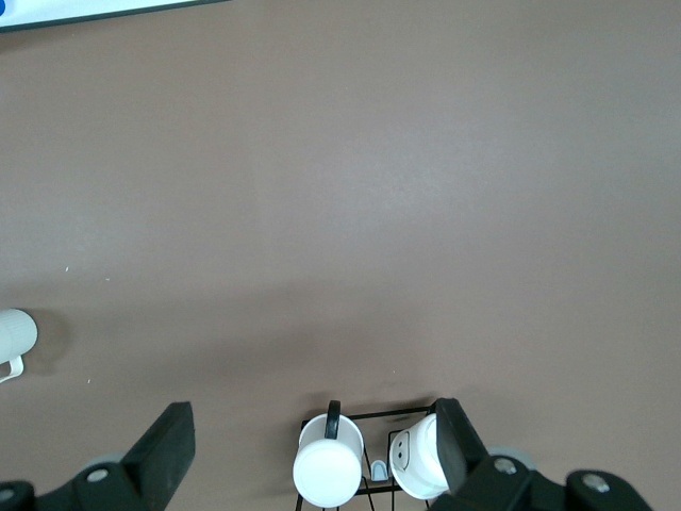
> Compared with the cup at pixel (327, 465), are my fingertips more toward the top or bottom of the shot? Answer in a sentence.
The fingertips are nearer the top of the shot than the cup at pixel (327, 465).
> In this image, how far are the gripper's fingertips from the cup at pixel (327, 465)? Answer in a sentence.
The cup at pixel (327, 465) sits 41.7 centimetres from the gripper's fingertips.
